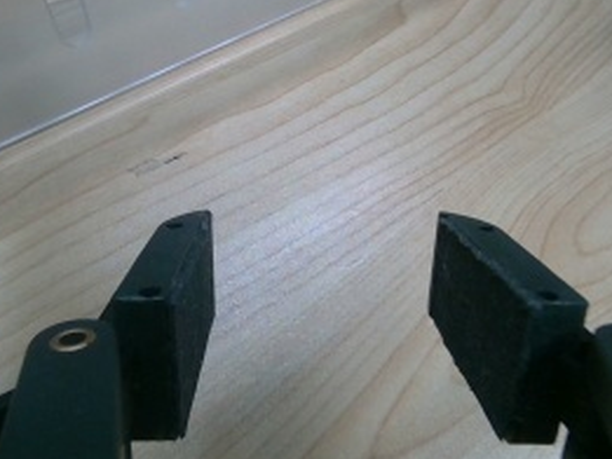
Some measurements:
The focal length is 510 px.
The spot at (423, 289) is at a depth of 6.0 inches.
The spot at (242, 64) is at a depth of 7.8 inches.
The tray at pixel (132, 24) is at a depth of 6.3 inches.
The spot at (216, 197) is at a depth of 6.3 inches.
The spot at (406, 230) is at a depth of 6.5 inches.
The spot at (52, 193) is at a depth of 6.0 inches.
